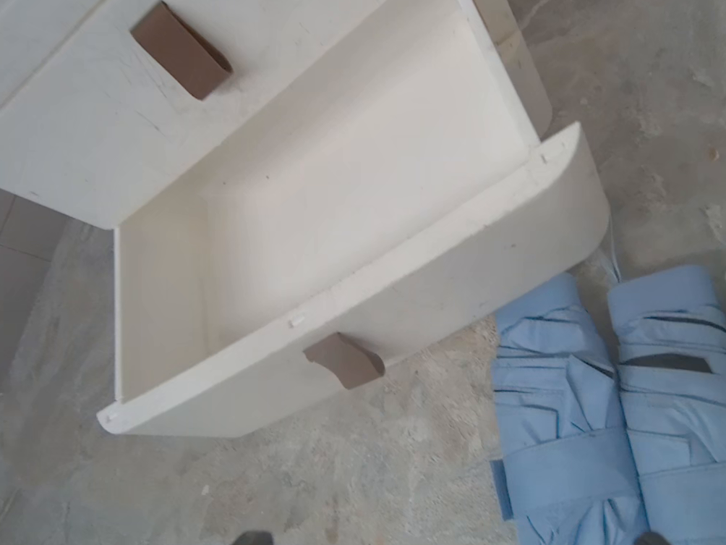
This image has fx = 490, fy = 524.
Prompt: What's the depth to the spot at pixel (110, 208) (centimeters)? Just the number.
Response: 30.9

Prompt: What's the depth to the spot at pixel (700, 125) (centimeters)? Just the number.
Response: 27.2

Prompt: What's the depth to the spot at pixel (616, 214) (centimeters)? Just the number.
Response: 29.0

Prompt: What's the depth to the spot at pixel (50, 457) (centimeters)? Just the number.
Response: 59.0

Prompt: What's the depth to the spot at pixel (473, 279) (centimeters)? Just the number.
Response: 21.2

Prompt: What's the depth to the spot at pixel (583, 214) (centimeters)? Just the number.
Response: 19.4

